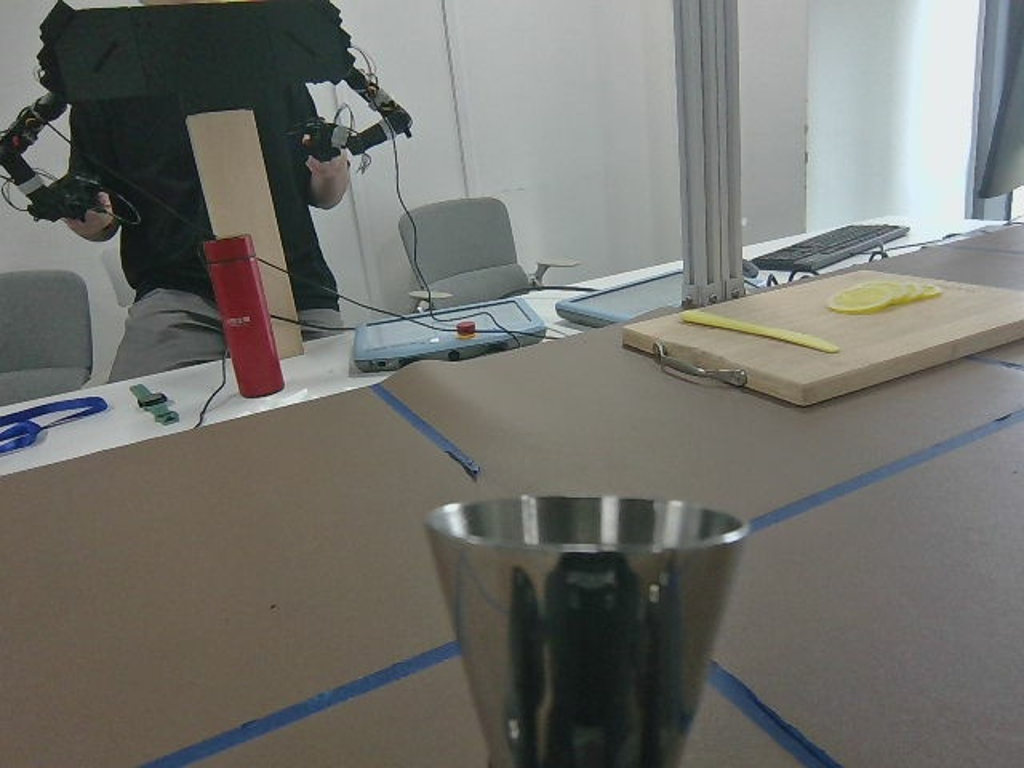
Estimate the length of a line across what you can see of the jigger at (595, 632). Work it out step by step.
Real size ≈ 7.0 cm
Opposite edges: (456, 632), (716, 632)
Size in the image = 716 − 456 = 260 px
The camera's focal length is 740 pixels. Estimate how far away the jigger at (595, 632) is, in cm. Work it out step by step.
Depth = focal length × real size ÷ size in the image = 740 × 7.0 ÷ 260 = 19.9 cm
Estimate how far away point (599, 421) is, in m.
0.55
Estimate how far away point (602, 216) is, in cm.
301.5
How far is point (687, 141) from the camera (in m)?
0.77
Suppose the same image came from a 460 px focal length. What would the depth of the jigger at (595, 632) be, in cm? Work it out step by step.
Depth = focal length × real size ÷ size in the image = 460 × 7.0 ÷ 260 = 12.4 cm
